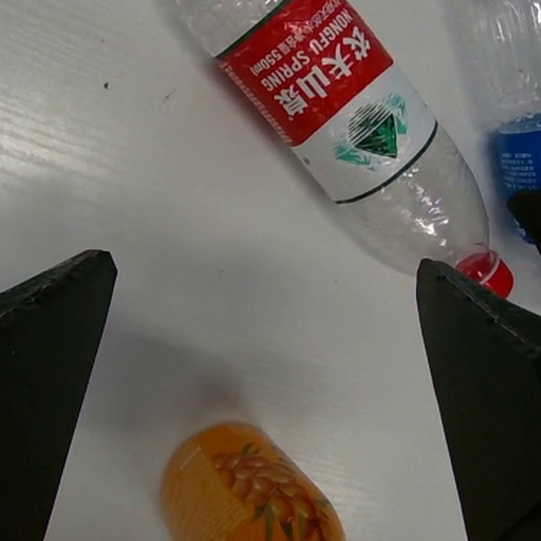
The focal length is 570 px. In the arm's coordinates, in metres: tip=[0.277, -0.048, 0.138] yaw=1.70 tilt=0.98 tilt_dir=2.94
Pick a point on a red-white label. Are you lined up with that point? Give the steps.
Red-white label: pixel (302, 63)
Spot straight below the gripper: (157, 246)
Offset right in the picture ≈ 0.044 m
Offset up in the picture ≈ 0.075 m
Picture right, in the arm's axes = (cos(yaw), sin(yaw)) = (cos(1.70), sin(1.70)) = (-0.129, 0.992)
Picture up, in the arm's axes = (-sin(yaw), cos(yaw)) = (-0.992, -0.129)
Move = offset right × picture right + offset up × picture up = 0.044 × (-0.129, 0.992) + 0.075 × (-0.992, -0.129) = (-0.080, 0.034) m
Target = tip + move = (0.277, -0.048) + (-0.080, 0.034) = (0.197, -0.014) m
Length of the move = √((-0.080)² + 0.034²) = 0.087 m
Lined up (within 0.02 m)? 0.087 ≥ 0.02, so no
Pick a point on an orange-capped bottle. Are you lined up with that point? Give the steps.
Orange-capped bottle: pixel (234, 490)
Spot straight below the gripper: (157, 246)
Offset right in the picture ≈ 0.018 m
Offset up in the picture ≈ -0.093 m
Picture right, in the arm's axes = (cos(yaw), sin(yaw)) = (cos(1.70), sin(1.70)) = (-0.129, 0.992)
Picture up, in the arm's axes = (-sin(yaw), cos(yaw)) = (-0.992, -0.129)
Move = offset right × picture right + offset up × picture up = 0.018 × (-0.129, 0.992) + (-0.093) × (-0.992, -0.129) = (0.090, 0.030) m
Target = tip + move = (0.277, -0.048) + (0.090, 0.030) = (0.367, -0.018) m
Length of the move = √(0.090² + 0.030²) = 0.095 m
Lined up (within 0.02 m)? 0.095 ≥ 0.02, so no
